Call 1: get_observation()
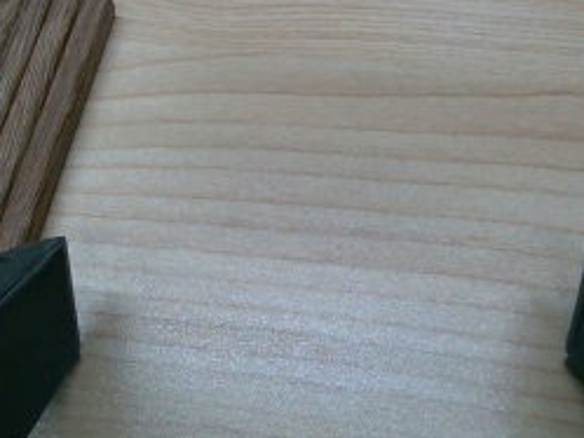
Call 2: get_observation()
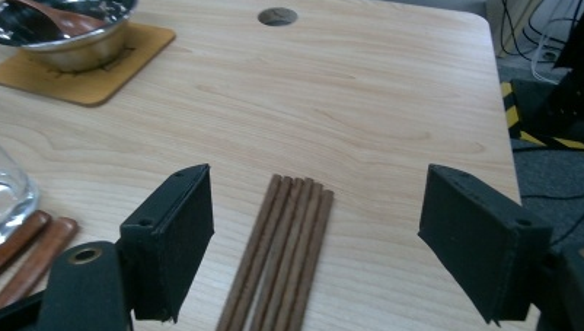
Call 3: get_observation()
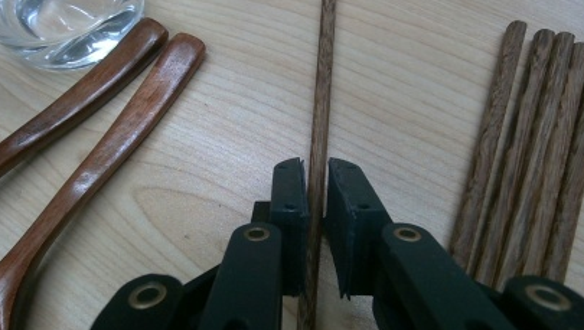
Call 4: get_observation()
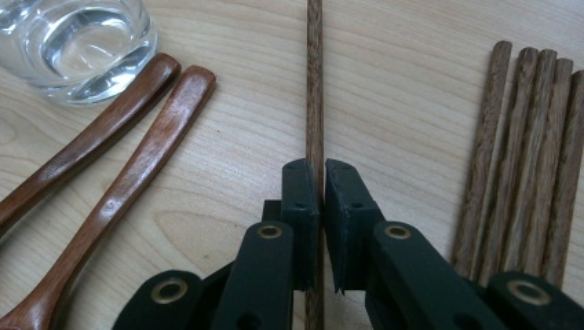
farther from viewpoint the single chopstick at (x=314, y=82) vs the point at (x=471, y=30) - The point at (x=471, y=30)
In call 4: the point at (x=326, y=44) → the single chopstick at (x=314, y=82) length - 4.2 cm
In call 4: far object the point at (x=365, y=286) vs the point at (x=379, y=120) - The point at (x=379, y=120)
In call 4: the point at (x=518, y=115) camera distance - 12.6 cm
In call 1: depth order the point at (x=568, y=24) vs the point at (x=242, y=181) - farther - The point at (x=568, y=24)
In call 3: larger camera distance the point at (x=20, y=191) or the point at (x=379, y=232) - The point at (x=20, y=191)
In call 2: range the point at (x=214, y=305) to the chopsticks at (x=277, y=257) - 4.4 cm
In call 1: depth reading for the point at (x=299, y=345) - 9.7 cm
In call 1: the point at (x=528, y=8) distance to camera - 14.0 cm
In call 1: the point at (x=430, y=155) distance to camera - 11.7 cm
